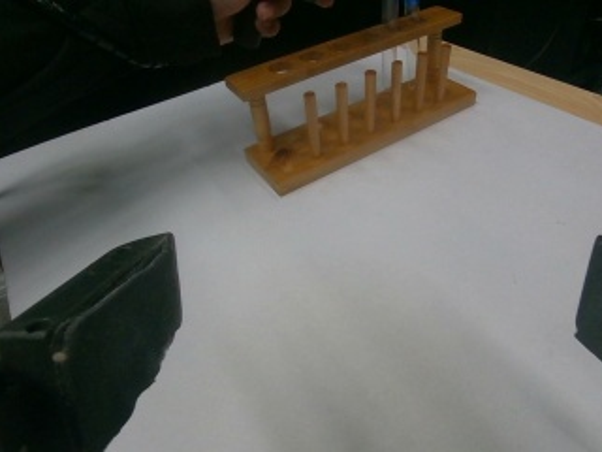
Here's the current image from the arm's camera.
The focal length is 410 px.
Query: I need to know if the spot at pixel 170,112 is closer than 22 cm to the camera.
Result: no
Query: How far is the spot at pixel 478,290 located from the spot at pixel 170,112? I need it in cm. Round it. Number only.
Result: 39
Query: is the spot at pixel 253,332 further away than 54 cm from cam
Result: no
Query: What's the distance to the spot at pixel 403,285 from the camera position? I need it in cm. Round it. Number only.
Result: 27
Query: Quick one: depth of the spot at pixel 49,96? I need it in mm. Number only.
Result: 325
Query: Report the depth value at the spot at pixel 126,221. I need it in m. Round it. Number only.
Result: 0.35
